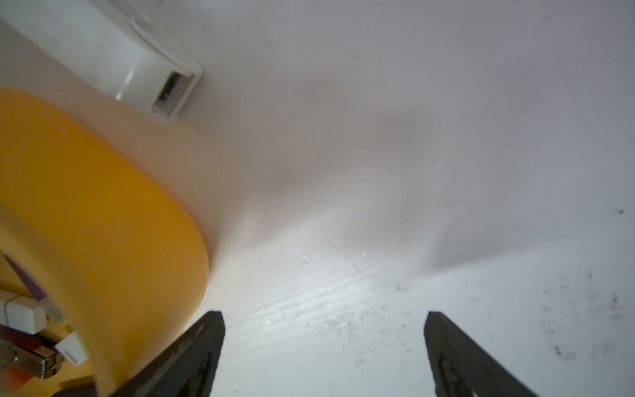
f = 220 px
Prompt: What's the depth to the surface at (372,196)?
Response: 10.5 centimetres

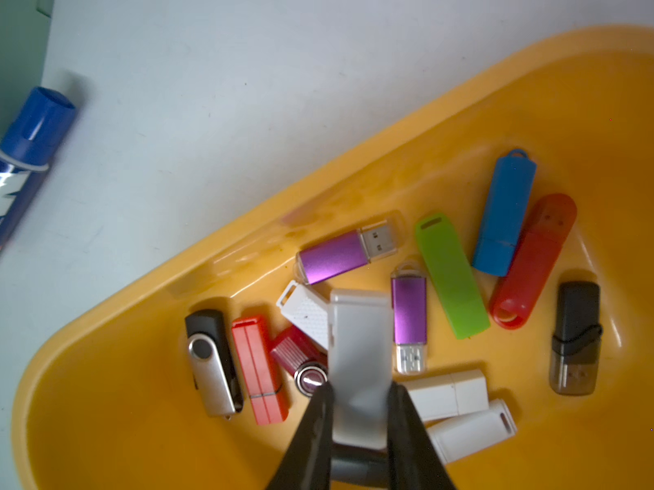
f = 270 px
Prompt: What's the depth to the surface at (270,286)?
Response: 14.6 centimetres

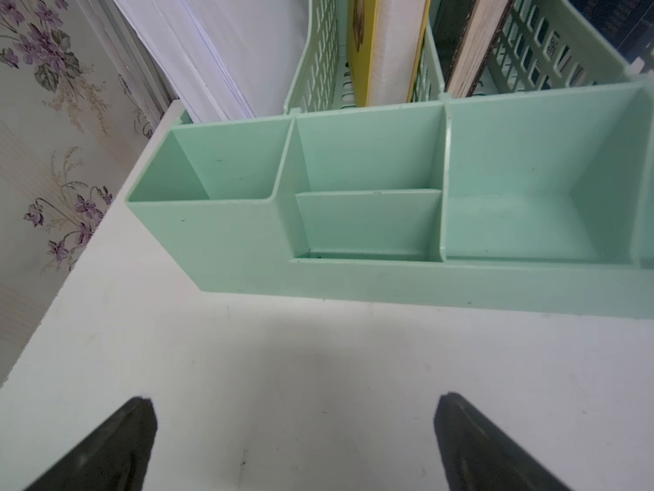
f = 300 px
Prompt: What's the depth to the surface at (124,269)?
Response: 25.8 centimetres

